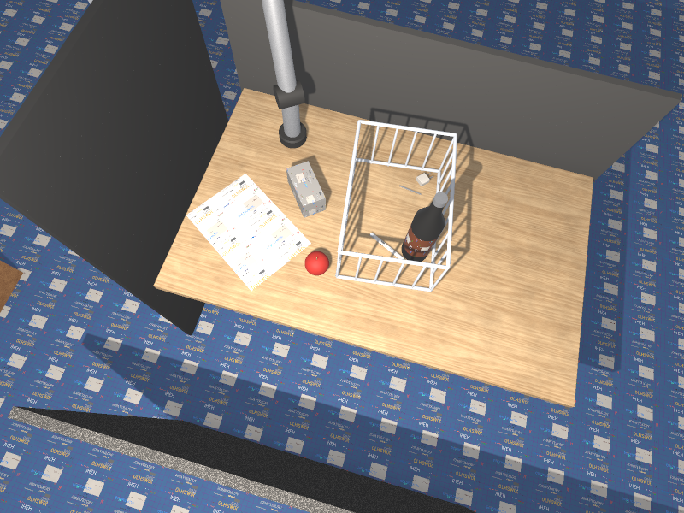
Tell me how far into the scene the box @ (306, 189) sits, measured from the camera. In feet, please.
The distance from the camera to the box @ (306, 189) is 4.1 feet.
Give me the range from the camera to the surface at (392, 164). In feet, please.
The depth of the surface at (392, 164) is 4.4 feet.
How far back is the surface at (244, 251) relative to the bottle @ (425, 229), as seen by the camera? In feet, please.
Relative to the camera, the surface at (244, 251) is deeper than the bottle @ (425, 229) by 0.6 feet.
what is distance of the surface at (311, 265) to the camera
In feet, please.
The depth of the surface at (311, 265) is 3.9 feet.
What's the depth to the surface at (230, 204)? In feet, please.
Along the camera's viewing axis, the surface at (230, 204) is 4.2 feet out.
